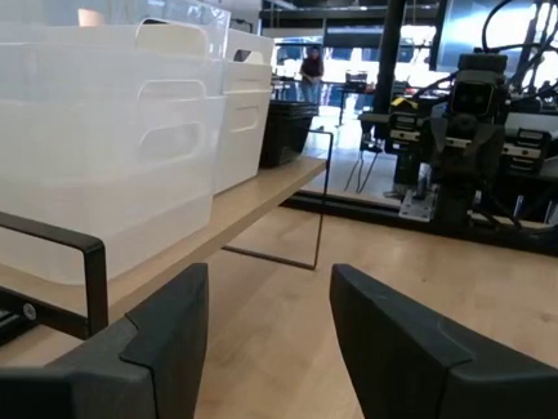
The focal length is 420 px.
Input: how much further forward from the gripper tips to the white basket @ 94,166
[inches] Reply in plain English.
Output: 2.9 inches in the pointing direction.
Input: The gripper needs to line up with the white basket @ 94,166; what side-to-side move does that take in inches? Reply in plain English.
Output: Approximately 2.7 inches to the left.
